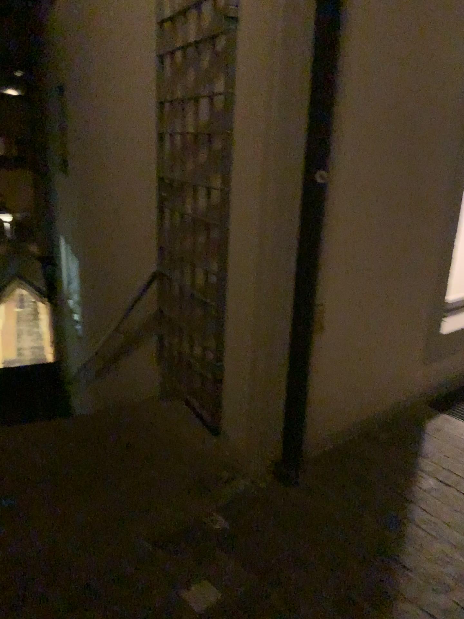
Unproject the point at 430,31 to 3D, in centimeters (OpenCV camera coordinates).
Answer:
(80, -109, 206)

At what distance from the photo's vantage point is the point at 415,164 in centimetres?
223

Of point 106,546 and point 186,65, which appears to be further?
point 186,65

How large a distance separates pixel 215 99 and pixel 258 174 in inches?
22.7

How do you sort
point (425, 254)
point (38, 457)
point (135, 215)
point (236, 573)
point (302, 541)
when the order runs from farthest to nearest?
point (135, 215) → point (425, 254) → point (38, 457) → point (302, 541) → point (236, 573)

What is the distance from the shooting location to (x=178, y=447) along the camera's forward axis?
2.38m

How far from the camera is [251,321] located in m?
2.11

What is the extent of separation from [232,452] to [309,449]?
347mm

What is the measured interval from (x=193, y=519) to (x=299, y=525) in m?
0.40

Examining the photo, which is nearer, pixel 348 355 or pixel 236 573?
pixel 236 573

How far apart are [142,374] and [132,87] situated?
224cm

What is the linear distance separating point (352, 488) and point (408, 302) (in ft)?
3.00

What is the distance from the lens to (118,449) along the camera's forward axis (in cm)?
233

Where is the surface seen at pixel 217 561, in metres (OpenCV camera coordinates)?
(-0.05, 0.87, 1.74)

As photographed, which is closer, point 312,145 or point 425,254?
point 312,145

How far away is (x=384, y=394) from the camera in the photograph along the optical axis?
256 centimetres

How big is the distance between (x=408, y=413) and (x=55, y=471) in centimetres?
177

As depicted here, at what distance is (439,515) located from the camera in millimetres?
2010

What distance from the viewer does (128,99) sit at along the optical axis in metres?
3.90

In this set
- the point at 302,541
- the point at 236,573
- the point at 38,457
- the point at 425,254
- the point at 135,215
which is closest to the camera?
the point at 236,573

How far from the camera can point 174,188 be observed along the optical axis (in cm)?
295

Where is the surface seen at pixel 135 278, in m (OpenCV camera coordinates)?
(-0.78, -0.20, 4.18)

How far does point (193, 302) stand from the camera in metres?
2.79
